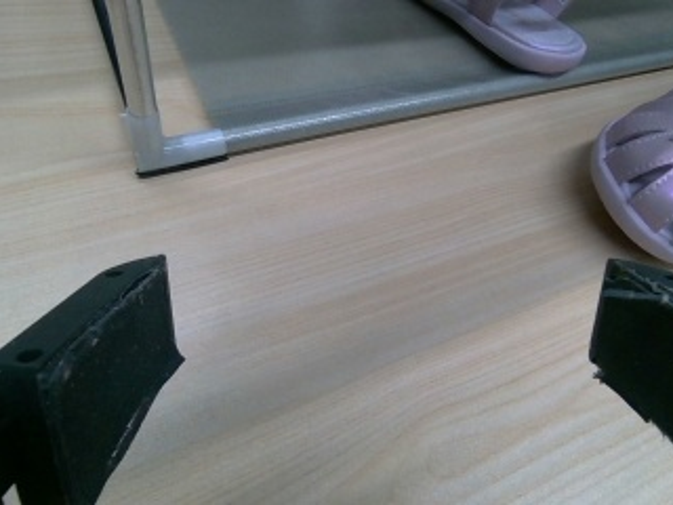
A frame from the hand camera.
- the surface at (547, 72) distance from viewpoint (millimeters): 252
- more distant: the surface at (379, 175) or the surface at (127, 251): surface at (379, 175)
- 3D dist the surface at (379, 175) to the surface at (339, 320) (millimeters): 76
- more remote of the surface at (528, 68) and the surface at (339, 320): surface at (528, 68)
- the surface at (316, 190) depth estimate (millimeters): 195
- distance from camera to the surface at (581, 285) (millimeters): 186
